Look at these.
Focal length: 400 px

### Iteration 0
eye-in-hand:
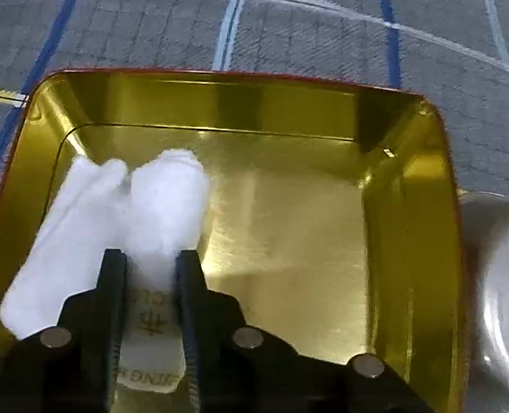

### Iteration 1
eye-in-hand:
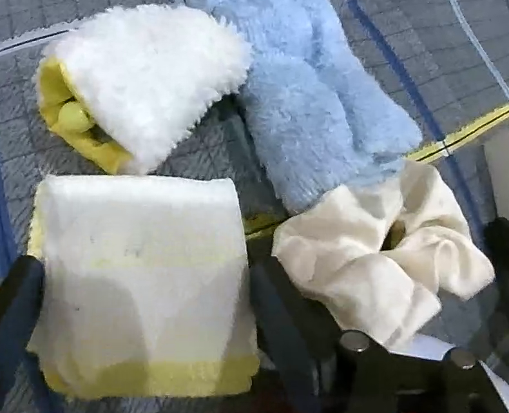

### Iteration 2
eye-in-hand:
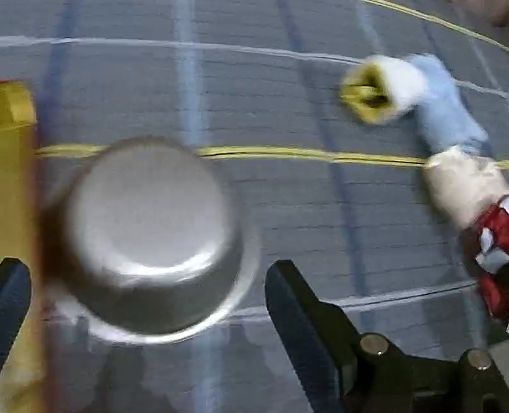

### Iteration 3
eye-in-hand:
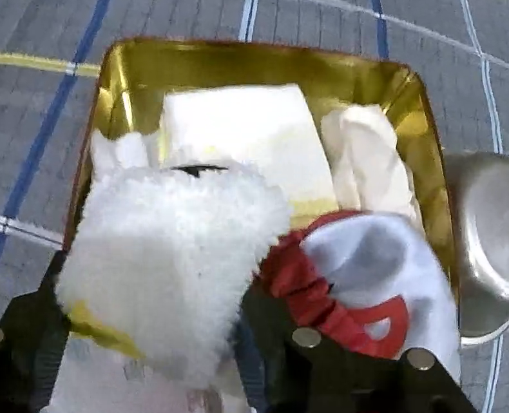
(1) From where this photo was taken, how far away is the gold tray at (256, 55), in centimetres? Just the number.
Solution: 19.4
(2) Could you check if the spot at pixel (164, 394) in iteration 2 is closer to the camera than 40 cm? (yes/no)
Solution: Yes.
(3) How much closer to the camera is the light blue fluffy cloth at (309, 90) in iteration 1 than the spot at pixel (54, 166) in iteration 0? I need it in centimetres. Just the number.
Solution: 2.2
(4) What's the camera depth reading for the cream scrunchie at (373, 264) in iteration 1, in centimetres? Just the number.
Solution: 11.1
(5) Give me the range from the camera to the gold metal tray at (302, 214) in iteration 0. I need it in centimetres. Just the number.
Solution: 18.3
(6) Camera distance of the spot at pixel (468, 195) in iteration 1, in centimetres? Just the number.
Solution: 18.7
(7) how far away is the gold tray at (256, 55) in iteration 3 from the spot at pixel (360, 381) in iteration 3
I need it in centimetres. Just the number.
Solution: 16.3
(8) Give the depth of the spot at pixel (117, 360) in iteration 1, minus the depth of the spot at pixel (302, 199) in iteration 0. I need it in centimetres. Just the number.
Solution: -8.7
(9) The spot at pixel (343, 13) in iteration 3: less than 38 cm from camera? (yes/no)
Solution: Yes.
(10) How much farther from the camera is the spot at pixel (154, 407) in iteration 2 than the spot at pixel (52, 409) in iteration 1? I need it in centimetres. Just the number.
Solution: 7.7
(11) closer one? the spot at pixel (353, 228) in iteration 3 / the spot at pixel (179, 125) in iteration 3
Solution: spot at pixel (353, 228) in iteration 3
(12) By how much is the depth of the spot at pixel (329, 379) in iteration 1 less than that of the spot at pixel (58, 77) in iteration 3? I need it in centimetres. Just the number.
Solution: 13.8
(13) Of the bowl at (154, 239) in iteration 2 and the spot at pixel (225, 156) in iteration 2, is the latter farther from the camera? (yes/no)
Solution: Yes.
